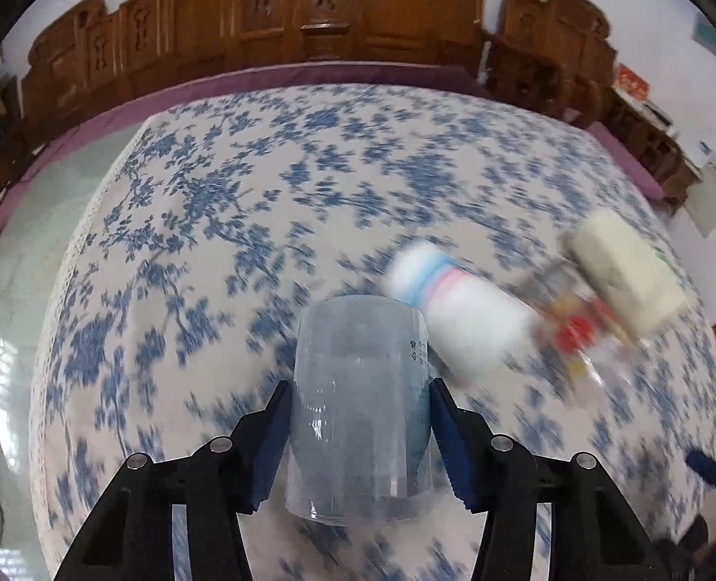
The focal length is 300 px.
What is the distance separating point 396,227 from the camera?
0.265 metres

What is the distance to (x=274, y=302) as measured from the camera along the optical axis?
21.8 cm

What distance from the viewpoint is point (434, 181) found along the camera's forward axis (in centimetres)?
30.7

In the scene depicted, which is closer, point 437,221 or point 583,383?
point 583,383

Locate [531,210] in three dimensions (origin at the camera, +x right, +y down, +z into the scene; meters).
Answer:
(0.202, -0.097, 0.303)

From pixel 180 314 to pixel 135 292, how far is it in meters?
0.060

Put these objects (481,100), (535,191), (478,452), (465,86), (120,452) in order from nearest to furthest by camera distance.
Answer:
(478,452) → (120,452) → (535,191) → (481,100) → (465,86)

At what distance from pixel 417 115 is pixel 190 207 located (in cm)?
33.9

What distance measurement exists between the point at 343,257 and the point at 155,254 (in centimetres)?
17.8

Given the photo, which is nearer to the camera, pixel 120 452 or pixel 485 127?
pixel 120 452

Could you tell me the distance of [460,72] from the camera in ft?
2.856

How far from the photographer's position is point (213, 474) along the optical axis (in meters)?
0.061

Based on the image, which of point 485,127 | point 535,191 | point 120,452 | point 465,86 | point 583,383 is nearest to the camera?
point 120,452

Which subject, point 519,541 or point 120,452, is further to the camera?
point 120,452

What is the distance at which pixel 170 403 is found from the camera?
0.171 m

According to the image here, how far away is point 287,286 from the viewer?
0.226 meters

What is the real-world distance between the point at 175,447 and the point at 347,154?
0.326 m

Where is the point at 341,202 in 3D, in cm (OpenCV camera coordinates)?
(-1.5, -8.4, 27.7)

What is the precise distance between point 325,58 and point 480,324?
1.119 metres

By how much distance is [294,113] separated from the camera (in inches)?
14.77

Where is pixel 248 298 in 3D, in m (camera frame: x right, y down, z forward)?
(-0.083, 0.006, 0.218)

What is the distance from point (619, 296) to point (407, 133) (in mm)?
317

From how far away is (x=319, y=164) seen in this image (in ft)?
1.010
